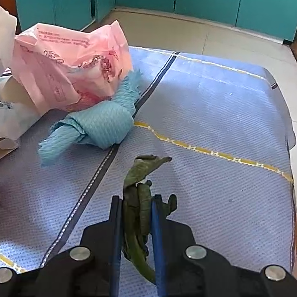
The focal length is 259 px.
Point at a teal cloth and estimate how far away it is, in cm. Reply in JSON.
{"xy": [96, 126], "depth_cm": 20.5}
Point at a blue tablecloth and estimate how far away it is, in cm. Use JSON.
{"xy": [217, 135], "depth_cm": 23.6}
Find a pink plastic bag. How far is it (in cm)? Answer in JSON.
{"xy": [70, 64], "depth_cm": 21.1}
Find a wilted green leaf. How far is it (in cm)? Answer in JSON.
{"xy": [138, 177], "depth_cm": 12.6}
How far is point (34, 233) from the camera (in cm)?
16.6
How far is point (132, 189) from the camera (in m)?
0.121
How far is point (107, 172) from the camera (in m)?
0.207
